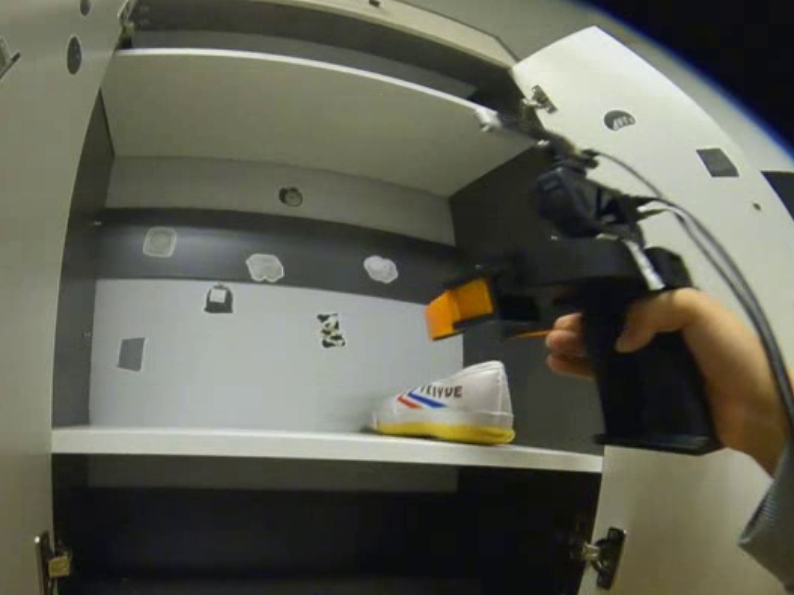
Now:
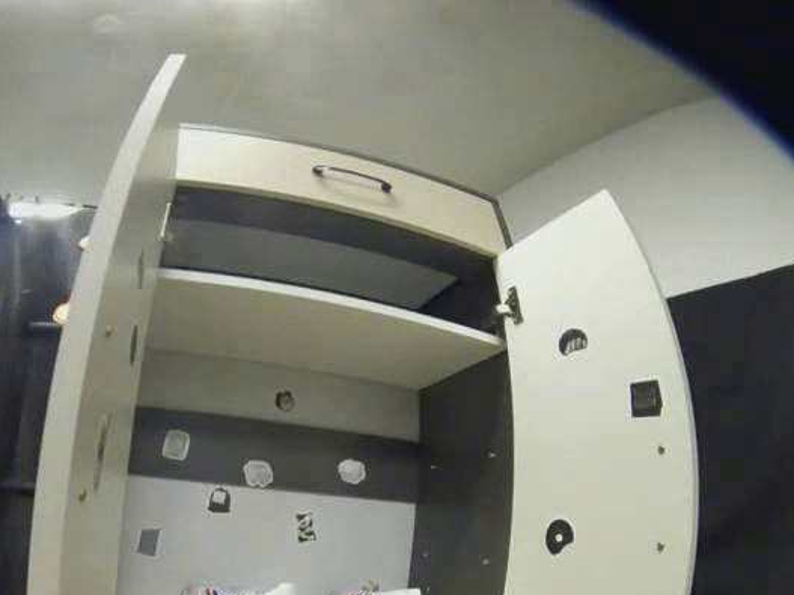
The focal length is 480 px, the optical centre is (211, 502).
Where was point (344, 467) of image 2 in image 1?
[370, 264]
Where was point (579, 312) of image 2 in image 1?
[617, 95]
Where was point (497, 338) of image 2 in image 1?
[530, 125]
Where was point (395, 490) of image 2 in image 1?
[435, 293]
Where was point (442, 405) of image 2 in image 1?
[476, 211]
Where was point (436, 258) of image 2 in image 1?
[445, 65]
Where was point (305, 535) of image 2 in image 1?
[330, 339]
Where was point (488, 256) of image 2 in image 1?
[502, 66]
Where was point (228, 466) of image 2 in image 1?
[227, 262]
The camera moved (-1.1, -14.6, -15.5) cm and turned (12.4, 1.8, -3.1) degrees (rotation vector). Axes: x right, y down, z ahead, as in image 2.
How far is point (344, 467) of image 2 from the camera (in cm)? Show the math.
In image 1: (370, 264)
Lens distortion: too large to triangulate
Depth by eye ≈ 75.5 cm
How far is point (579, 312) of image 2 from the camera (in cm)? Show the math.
In image 1: (617, 95)
Lens distortion: too large to triangulate
Depth by eye ≈ 38.3 cm
